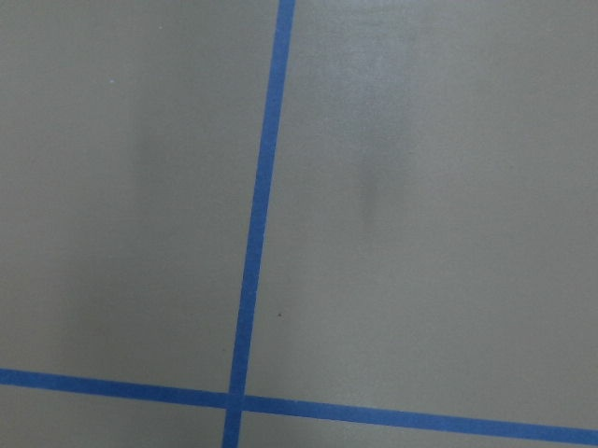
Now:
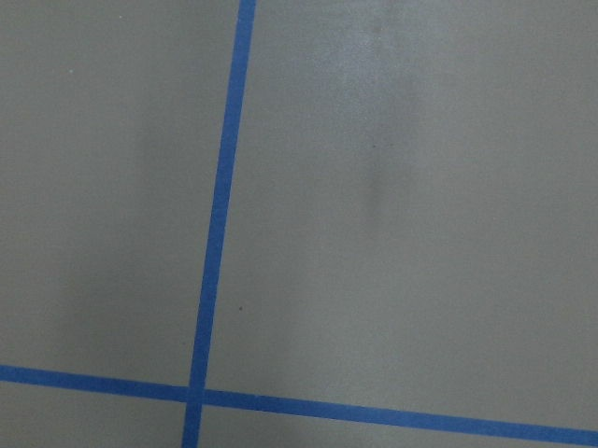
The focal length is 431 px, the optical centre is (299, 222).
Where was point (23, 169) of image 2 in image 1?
[64, 177]
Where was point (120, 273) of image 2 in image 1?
[159, 280]
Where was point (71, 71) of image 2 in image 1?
[112, 80]
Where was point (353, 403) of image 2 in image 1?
[392, 409]
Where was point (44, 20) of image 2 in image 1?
[85, 30]
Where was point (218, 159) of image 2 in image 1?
[256, 166]
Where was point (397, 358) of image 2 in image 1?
[435, 364]
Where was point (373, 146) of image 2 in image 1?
[410, 153]
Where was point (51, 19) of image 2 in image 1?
[92, 29]
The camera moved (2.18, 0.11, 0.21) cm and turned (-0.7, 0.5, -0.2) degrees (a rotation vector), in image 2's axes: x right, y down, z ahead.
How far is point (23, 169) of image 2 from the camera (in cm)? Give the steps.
Match in image 1: (64, 177)
Lens distortion: small
With the camera's turn undone = (64, 177) rotated by (0.7, -0.5, 0.2) degrees = (59, 171)
Parallax in x = 59 - 23 = 36 px
Pixels from centre = 59 - 299 = -240 px
Depth = (focal length · move right - pixels from centre · move ahead) / parallax = (431 · 2.18 - (-240) · 0.21) / 36 = (939.58 - (-50.4)) / 36 = 989.98 / 36 = 27.5 cm
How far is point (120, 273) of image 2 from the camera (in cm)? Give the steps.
Match in image 1: (159, 280)
Lens distortion: small
With the camera's turn undone = (159, 280) rotated by (0.7, -0.5, 0.2) degrees = (155, 274)
Parallax in x = 155 - 120 = 35 px
Pixels from centre = 155 - 299 = -144 px
Depth = (focal length · move right - pixels from centre · move ahead) / parallax = (431 · 2.18 - (-144) · 0.21) / 35 = (939.58 - (-30.24)) / 35 = 969.82 / 35 = 27.7 cm
